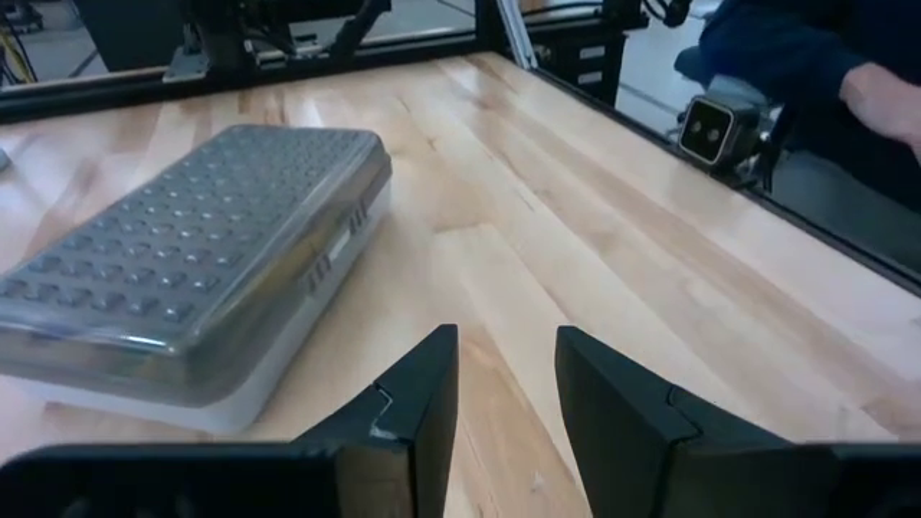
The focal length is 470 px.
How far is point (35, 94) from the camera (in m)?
0.512
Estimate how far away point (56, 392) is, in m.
0.190
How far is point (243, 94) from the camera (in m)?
0.529
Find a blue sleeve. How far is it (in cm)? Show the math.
Location: (769, 45)
Edge pixels: (701, 52), (854, 52)
Span in the image = 854 - 701 = 153 px
Physical span ~ 19.7 cm
Depth = focal length * physical span / span in the image = 470 * 19.7 / 153 = 60.5 cm
